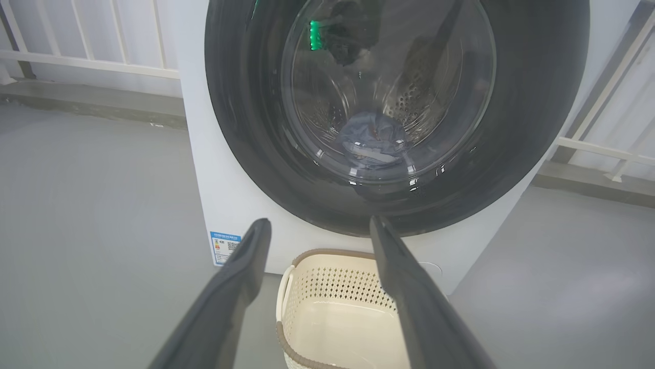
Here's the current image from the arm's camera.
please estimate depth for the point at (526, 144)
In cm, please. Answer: 34.7 centimetres
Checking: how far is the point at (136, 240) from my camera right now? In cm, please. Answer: 65.2 centimetres
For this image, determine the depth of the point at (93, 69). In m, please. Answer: 1.213 metres
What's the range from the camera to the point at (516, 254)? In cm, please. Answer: 84.5 centimetres
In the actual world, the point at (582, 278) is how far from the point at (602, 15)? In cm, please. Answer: 85.6 centimetres
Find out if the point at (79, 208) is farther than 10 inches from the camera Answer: yes
